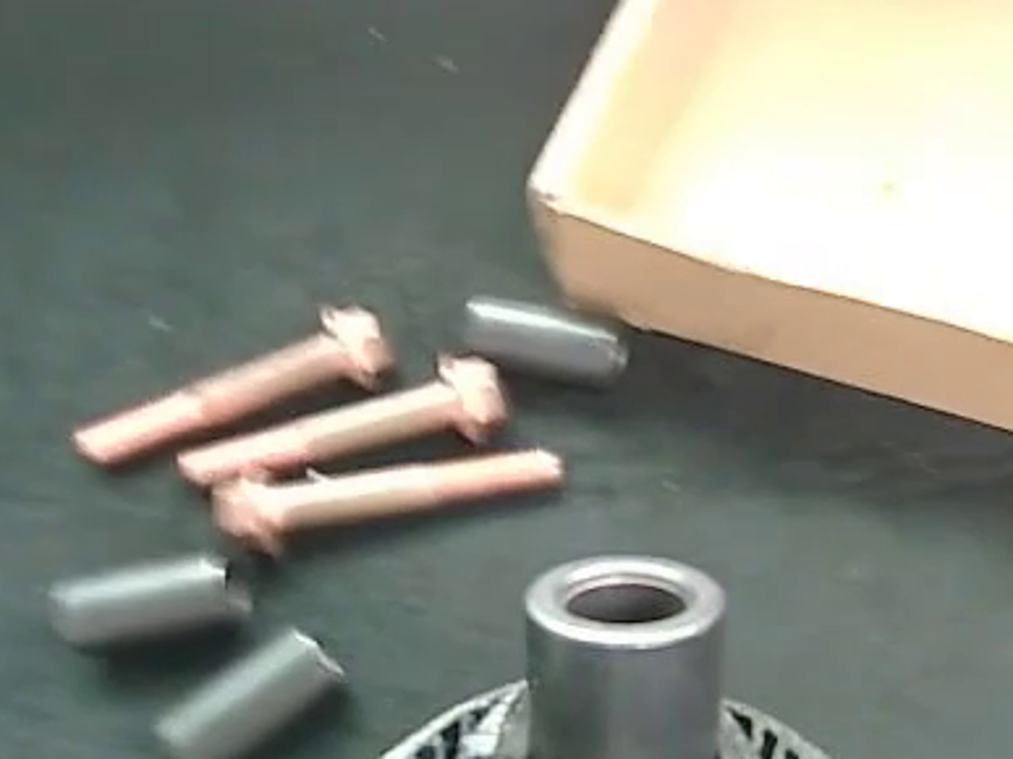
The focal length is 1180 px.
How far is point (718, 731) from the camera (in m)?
0.121
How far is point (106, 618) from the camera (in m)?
0.264
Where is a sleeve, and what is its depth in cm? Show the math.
Position in the image: (626, 692)
Endpoints: (530, 756), (721, 756)
Apparent size = 721 - 530 = 191 px
True size ≈ 1.9 cm
Depth = focal length × true size / apparent size = 1180 × 1.9 / 191 = 11.7 cm
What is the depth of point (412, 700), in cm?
27.1
